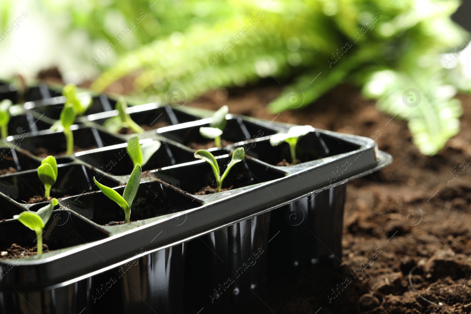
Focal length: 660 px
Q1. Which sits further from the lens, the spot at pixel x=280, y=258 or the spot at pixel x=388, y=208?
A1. It's the spot at pixel x=388, y=208.

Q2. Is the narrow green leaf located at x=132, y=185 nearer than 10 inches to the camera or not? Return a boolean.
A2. false

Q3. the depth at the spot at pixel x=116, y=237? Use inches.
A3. Close to 12.0 inches.

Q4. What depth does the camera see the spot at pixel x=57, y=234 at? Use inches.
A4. Looks like 12.9 inches.

